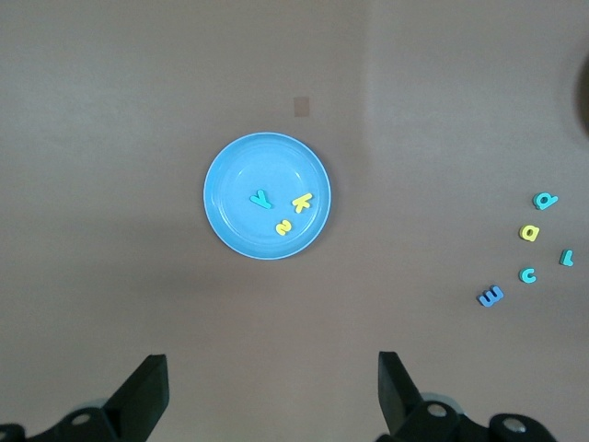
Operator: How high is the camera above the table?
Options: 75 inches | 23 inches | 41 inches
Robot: 23 inches
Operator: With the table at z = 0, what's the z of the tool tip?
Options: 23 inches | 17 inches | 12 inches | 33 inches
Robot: 17 inches
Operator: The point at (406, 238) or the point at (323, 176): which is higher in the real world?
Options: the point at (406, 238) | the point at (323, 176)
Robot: the point at (323, 176)
